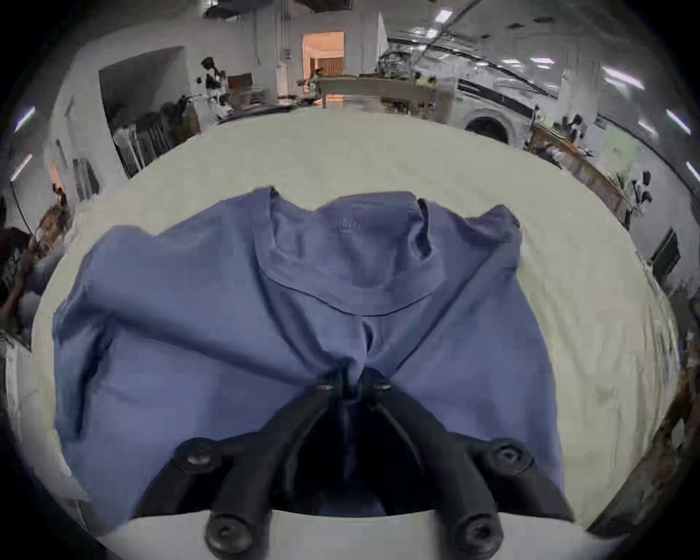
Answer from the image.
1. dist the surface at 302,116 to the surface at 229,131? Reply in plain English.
230 millimetres
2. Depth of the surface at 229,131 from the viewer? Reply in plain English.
It's about 435 millimetres away.
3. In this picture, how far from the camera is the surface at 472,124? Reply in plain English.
951 millimetres, roughly.
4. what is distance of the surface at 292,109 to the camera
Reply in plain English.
596 millimetres.
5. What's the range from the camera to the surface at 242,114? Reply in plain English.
Close to 541 millimetres.
